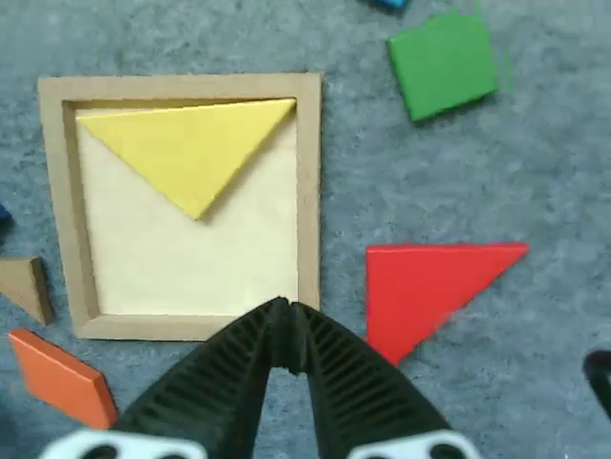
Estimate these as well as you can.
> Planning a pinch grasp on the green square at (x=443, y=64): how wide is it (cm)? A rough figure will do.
4
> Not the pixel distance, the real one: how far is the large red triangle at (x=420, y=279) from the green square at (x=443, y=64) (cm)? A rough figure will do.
9
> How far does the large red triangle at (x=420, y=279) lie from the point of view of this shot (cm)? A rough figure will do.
19
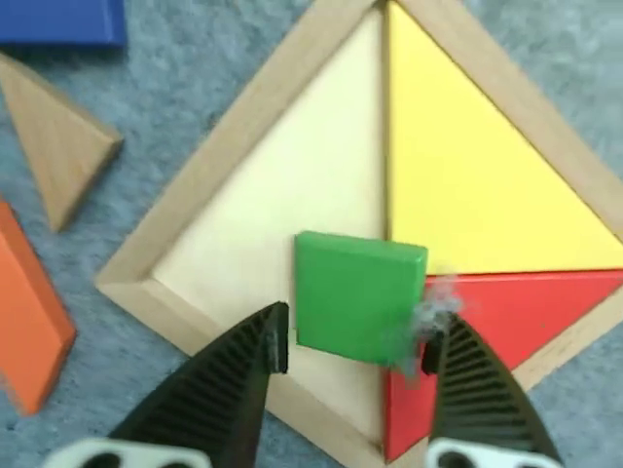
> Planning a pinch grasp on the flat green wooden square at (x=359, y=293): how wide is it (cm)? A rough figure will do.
4
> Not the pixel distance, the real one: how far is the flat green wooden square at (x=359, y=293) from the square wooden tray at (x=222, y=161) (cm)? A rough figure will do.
5
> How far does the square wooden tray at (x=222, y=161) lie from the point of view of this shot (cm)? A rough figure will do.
11
